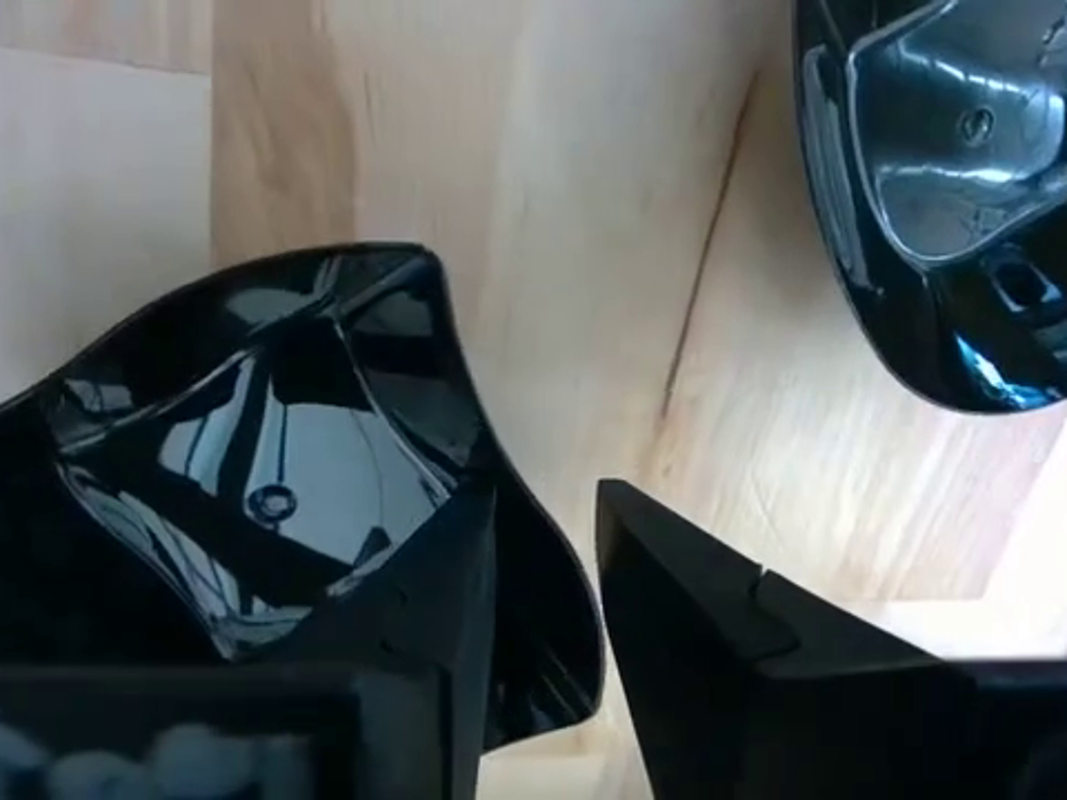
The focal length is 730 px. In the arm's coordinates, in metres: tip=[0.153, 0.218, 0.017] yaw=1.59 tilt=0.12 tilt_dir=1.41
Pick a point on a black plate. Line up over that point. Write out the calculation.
Black plate: pixel (265, 501)
Going straight down, the gripper lands at: (561, 521)
Gap right in the image: about -0.041 m
Gap up in the image: about 0.009 m
Image right, in the arm's axes = (cos(yaw), sin(yaw)) = (cos(1.59), sin(1.59)) = (-0.019, 1.000)
Image up, in the arm's axes = (-sin(yaw), cos(yaw)) = (-1.000, -0.019)
Move = gap right * image right + gap up * image up = -0.041 * (-0.019, 1.000) + 0.009 * (-1.000, -0.019) = (-0.008, -0.041) m
New position = tip + move = (0.153, 0.218) + (-0.008, -0.041) = (0.145, 0.177) m
Length of the move = sqrt((-0.008)^2 + (-0.041)^2) = 0.042 m
Already lined up (within 0.02 m)? 0.042 >= 0.02, so no
